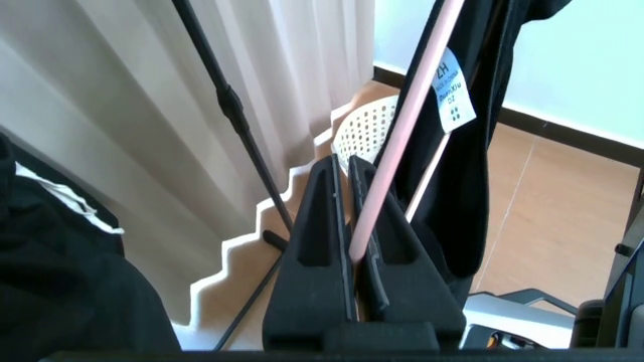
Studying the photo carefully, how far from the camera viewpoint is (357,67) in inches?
50.06

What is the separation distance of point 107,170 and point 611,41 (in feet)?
4.764

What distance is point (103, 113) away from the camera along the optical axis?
2.004 ft

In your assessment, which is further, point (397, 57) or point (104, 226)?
point (397, 57)

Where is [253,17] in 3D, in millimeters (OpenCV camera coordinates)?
(-153, -385, 771)

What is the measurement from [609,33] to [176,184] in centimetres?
135.3

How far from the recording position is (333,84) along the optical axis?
1.192 m

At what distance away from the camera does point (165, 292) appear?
1006 mm

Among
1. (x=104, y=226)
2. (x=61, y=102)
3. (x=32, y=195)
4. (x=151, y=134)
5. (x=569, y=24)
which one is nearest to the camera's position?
(x=32, y=195)

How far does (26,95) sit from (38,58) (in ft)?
0.195

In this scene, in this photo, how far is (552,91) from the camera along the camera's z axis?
4.001ft

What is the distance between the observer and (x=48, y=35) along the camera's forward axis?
50.2 centimetres

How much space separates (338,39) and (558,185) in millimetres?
1005

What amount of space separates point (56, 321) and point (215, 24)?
647 mm

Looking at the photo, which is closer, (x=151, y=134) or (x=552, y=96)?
(x=151, y=134)

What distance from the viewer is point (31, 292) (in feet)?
0.889

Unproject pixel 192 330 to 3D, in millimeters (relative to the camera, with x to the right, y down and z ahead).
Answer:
(-442, 531, 1149)

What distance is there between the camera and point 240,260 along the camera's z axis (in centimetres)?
126.4

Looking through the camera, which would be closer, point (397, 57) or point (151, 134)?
point (151, 134)

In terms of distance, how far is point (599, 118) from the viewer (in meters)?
1.191

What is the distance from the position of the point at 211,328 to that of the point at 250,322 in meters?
0.137

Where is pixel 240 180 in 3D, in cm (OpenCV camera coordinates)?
(-24.1, 0.0, 102.9)

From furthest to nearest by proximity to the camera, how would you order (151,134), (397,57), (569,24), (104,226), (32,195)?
(397,57), (569,24), (151,134), (104,226), (32,195)
